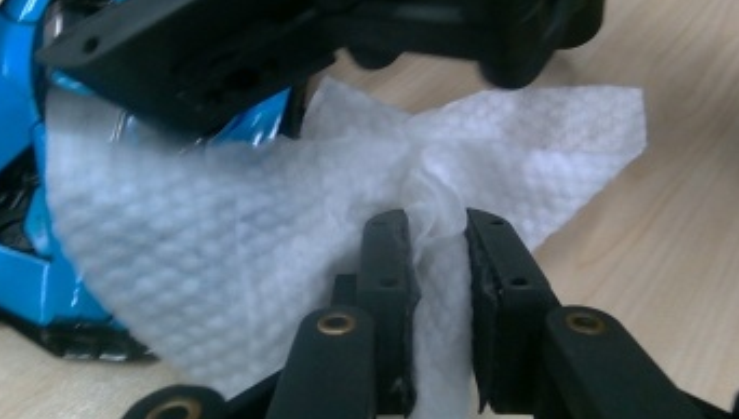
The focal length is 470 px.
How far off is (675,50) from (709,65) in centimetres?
1.7

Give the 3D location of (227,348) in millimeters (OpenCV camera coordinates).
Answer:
(-25, 25, 85)

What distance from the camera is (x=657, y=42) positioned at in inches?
7.59

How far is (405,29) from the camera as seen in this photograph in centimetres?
6.3

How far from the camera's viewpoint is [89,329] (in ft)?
0.285

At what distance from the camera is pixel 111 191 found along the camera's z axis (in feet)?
0.283

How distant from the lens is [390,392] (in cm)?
6.9

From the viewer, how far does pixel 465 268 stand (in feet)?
0.280

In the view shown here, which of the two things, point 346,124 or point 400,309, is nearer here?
point 400,309

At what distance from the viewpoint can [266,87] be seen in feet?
0.261

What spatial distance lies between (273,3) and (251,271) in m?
0.045

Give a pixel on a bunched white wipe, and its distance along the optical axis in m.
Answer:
[256, 242], 0.086 m

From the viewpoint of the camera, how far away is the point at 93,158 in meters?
0.088

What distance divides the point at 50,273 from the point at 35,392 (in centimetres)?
2.5

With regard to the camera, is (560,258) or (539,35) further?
(560,258)

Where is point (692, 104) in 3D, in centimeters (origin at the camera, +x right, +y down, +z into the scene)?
(12.8, -4.1, 18.0)

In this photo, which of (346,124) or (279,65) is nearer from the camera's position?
(279,65)

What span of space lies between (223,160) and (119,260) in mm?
26
